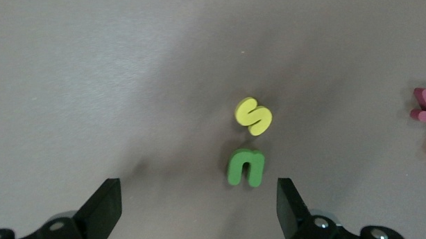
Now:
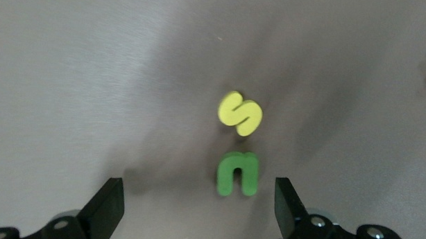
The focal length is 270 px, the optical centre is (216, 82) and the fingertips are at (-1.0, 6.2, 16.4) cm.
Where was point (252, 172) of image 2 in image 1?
[259, 167]
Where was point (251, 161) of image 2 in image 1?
[258, 158]
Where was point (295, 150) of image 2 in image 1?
[295, 152]
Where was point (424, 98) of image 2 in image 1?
[403, 119]
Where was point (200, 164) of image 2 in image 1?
[214, 157]
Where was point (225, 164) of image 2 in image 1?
[236, 158]
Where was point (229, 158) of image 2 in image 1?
[240, 154]
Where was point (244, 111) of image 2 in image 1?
[257, 114]
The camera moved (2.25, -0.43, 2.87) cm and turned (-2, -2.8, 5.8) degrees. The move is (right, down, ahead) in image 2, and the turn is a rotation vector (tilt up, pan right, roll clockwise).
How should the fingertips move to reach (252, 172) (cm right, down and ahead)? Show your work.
Match in image 1: (259, 167)
Lens distortion: small
Corrected for the turn = (259, 167) rotated by (2, 2.8, -5.8) degrees = (280, 152)
Disparity in x = 280 - 252 = 28 px
Pixels from centre = 280 - 216 = 64 px
Depth = (focal length * move right - pixels from centre * move ahead) / disparity = (270 * 2.25 - 64 * 2.87) / 28 = (607.5 - 183.68) / 28 = 423.82 / 28 = 15.1 cm
Right of the camera = (x - centre x) * depth / focal length = (252 - 216) * 15.1 / 270 = 2.0 cm
Down from the camera = (y - centre y) * depth / focal length = (172 - 82) * 15.1 / 270 = 5.0 cm
Offset = (right, down, depth) - fingertips = (2.0, 5.0, 15.1) - (-1.0, 6.2, 16.4) = (3.0, -1.2, -1.3) cm
Would the fingertips close on that exact spot? maybe
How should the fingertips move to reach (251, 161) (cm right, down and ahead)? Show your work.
Match in image 1: (258, 158)
Lens distortion: small
Corrected for the turn = (258, 158) rotated by (2, 2.8, -5.8) degrees = (278, 143)
Disparity in x = 278 - 251 = 27 px
Pixels from centre = 278 - 216 = 62 px
Depth = (focal length * move right - pixels from centre * move ahead) / disparity = (270 * 2.25 - 62 * 2.87) / 27 = (607.5 - 177.94) / 27 = 429.56 / 27 = 15.9 cm
Right of the camera = (x - centre x) * depth / focal length = (251 - 216) * 15.9 / 270 = 2.1 cm
Down from the camera = (y - centre y) * depth / focal length = (161 - 82) * 15.9 / 270 = 4.7 cm
Offset = (right, down, depth) - fingertips = (2.1, 4.7, 15.9) - (-1.0, 6.2, 16.4) = (3.1, -1.5, -0.5) cm
Would the fingertips close on that exact spot? maybe
